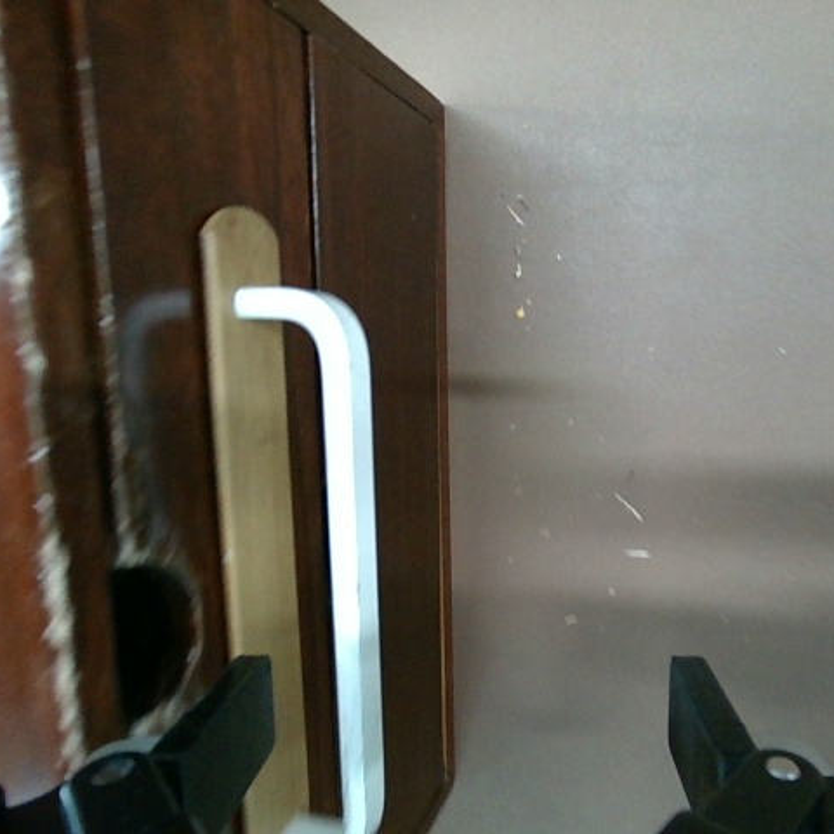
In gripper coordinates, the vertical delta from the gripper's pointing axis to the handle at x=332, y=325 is three inches up.
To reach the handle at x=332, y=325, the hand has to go left.
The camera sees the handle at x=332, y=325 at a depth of six inches.
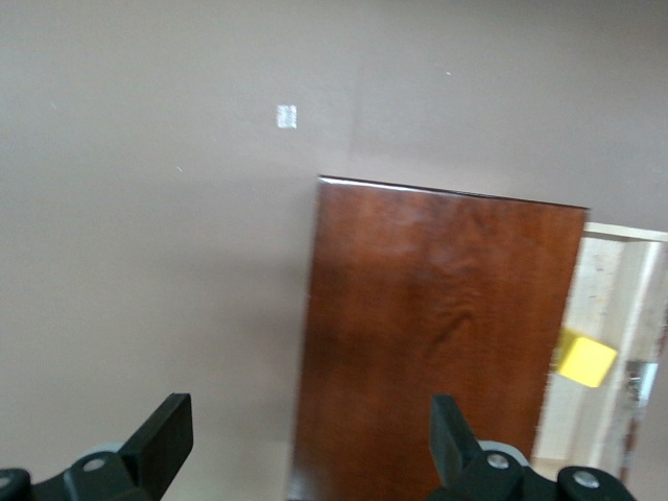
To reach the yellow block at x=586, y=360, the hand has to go right.
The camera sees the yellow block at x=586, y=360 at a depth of eighteen inches.
